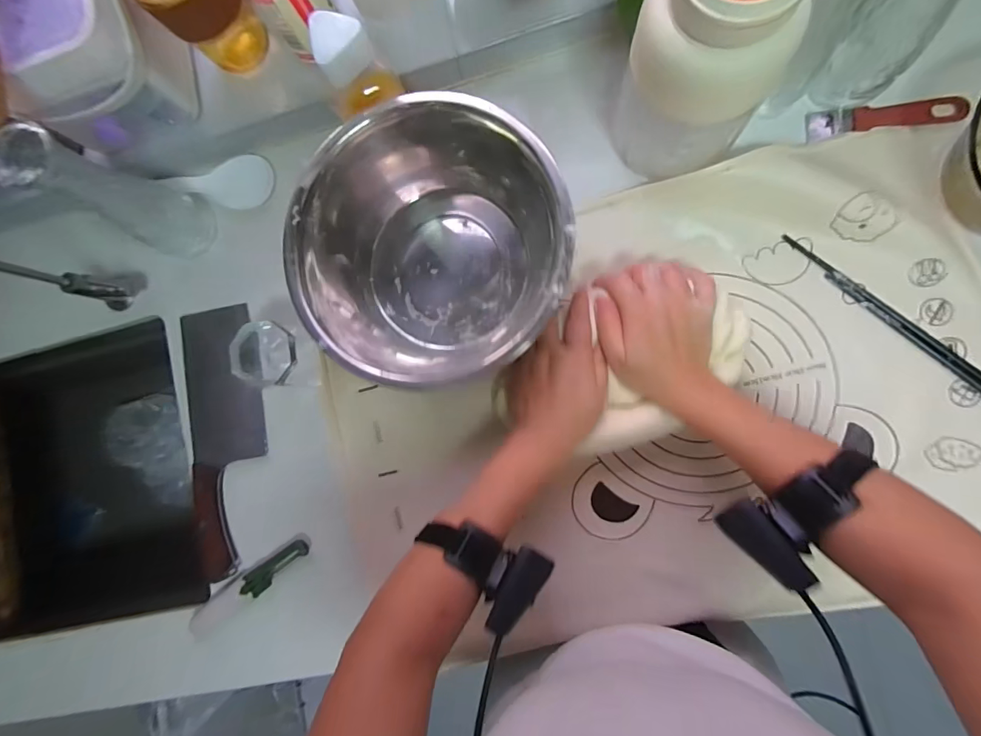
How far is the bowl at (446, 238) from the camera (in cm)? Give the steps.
Edges: (428, 90), (428, 388)
Physical size across the view ~ 28.9 cm
Size in the image = 388 - 90 = 298 px
Focal length ~ 440 px
Distance = focal length * physical size / size in the image = 440 * 28.9 / 298 = 42.7 cm
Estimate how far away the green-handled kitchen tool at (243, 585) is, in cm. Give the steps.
Edges: (189, 627), (310, 539)
Physical size across the view ~ 16.6 cm
Size in the image = sqrt((310 - 189)**2 + (627 - 539)**2) = 150 px
Distance = focal length * physical size / size in the image = 440 * 16.6 / 150 = 48.7 cm
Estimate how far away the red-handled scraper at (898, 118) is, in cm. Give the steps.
Edges: (805, 128), (970, 105)
Physical size across the view ~ 15.8 cm
Size in the image = sqrt((970 - 805)**2 + (128 - 105)**2) = 167 px
Distance = focal length * physical size / size in the image = 440 * 15.8 / 167 = 41.6 cm
